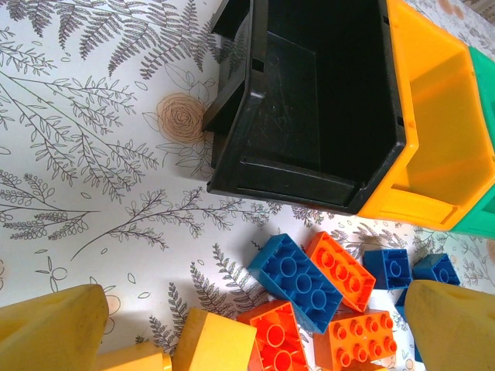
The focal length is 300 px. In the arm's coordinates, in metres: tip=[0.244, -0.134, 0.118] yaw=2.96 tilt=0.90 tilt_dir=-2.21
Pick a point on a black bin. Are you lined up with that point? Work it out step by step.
Black bin: pixel (310, 100)
Spot straight below the gripper: (169, 292)
Offset right in the picture ≈ 0.116 m
Offset up in the picture ≈ 0.167 m
Picture right, in the arm's axes = (cos(yaw), sin(yaw)) = (cos(2.96), sin(2.96)) = (-0.984, 0.181)
Picture up, in the arm's axes = (-sin(yaw), cos(yaw)) = (-0.181, -0.984)
Move = offset right · picture right + offset up · picture up = 0.116 · (-0.984, 0.181) + 0.167 · (-0.181, -0.984) = (-0.144, -0.143) m
Goal = tip + move = (0.244, -0.134) + (-0.144, -0.143) = (0.100, -0.277) m
Distance to move = √((-0.144)² + (-0.143)²) = 0.203 m
Lined up (within 0.02 m)? 0.203 ≥ 0.02, so no
